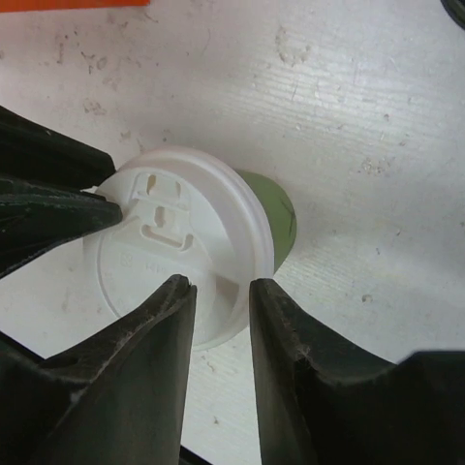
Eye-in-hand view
the lid at [170, 228] offset from gripper (L/R) (millimetres; positive means left): 20
the lid at [170, 228] forward separation from the fingertips along the gripper's pointing direction (millimetres): 26
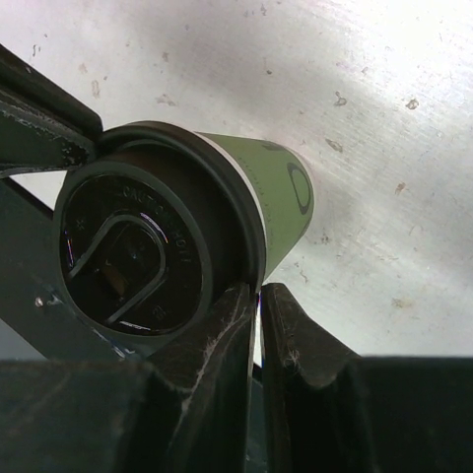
the black lid at [136, 251] offset from gripper (L/R) (millimetres; positive means left): 43
the black lid at [136, 251] forward separation from the fingertips along the gripper's pointing direction (millimetres): 12
